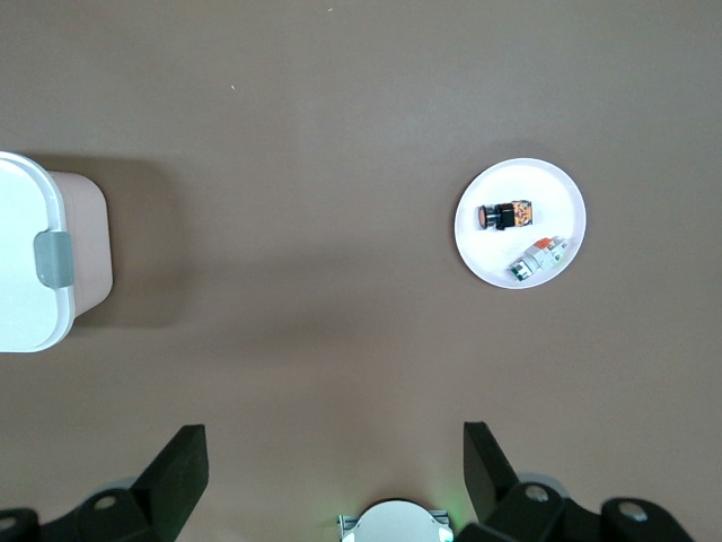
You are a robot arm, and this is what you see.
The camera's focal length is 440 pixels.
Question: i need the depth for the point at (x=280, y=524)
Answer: The picture puts the point at (x=280, y=524) at a depth of 74.8 cm.

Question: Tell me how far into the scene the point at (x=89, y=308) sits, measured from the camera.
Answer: Relative to the camera, the point at (x=89, y=308) sits at a depth of 61.7 cm.

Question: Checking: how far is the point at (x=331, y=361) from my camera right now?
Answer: Measured from the camera, the point at (x=331, y=361) is 68.3 cm away.

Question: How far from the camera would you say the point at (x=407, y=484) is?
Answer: The estimated depth of the point at (x=407, y=484) from the camera is 72.5 cm.

